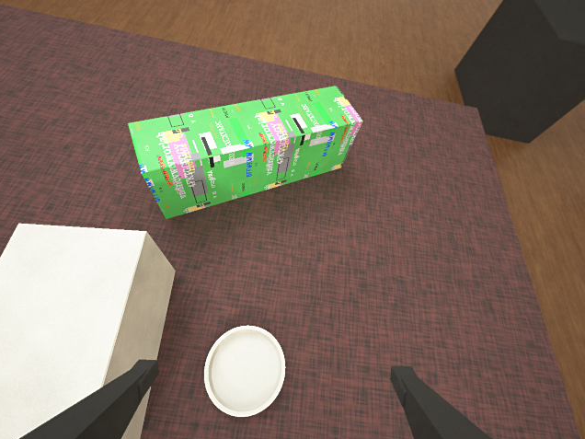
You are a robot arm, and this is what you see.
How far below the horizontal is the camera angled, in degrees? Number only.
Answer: 60
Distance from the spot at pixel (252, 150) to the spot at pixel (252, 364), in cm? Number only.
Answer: 21.3
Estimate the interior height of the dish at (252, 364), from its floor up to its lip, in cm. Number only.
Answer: 0.9
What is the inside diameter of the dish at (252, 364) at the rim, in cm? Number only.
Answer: 6.7
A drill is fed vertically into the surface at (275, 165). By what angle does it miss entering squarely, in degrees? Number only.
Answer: 90
